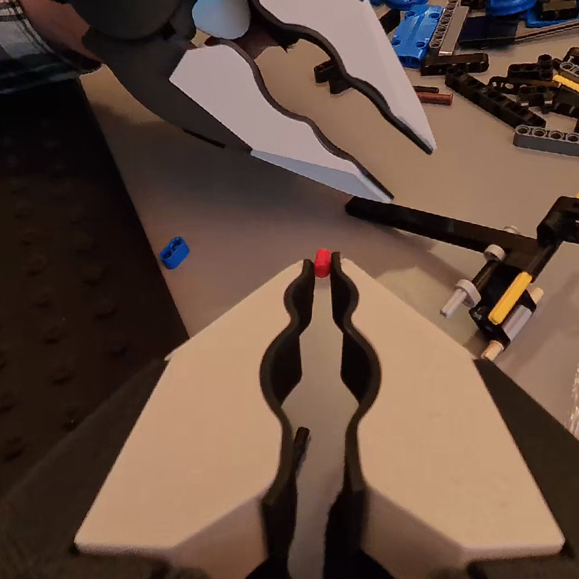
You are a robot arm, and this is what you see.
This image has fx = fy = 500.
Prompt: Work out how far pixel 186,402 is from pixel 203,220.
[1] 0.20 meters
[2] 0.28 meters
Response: [1] 0.20 meters

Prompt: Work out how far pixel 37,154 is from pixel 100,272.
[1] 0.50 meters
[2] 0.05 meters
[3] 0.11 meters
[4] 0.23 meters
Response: [3] 0.11 meters

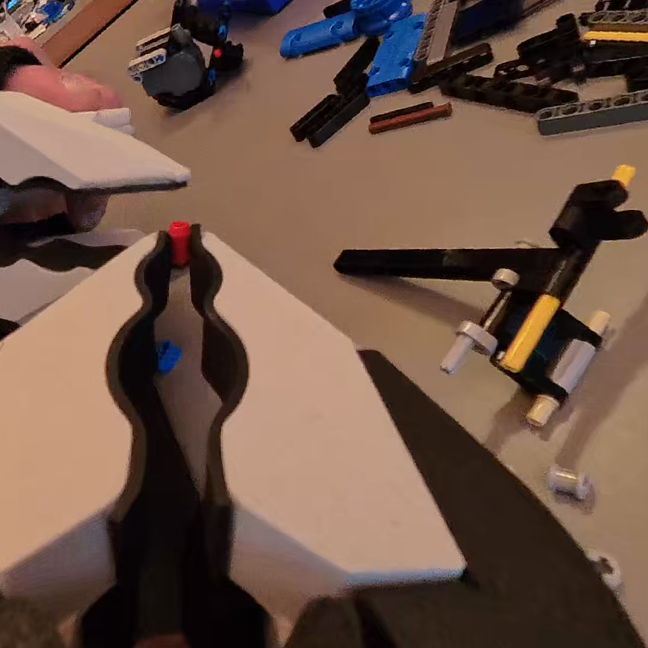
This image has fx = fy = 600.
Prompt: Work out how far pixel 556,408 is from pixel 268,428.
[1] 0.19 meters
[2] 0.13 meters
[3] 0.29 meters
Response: [2] 0.13 meters

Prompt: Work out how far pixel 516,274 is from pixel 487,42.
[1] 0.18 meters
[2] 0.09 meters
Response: [1] 0.18 meters

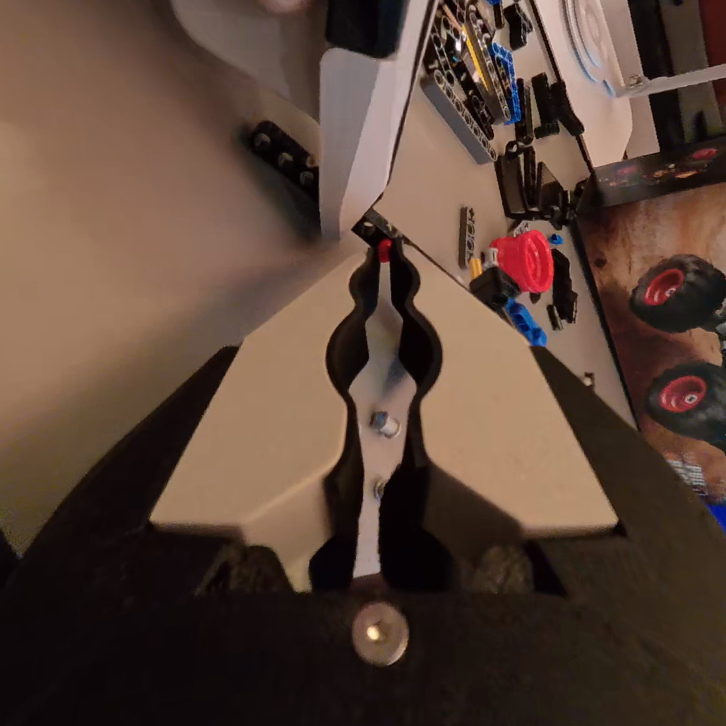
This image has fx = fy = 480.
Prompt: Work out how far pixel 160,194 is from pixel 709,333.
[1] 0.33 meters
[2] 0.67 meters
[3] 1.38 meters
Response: [1] 0.33 meters

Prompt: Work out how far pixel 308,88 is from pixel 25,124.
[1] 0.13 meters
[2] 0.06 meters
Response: [2] 0.06 meters

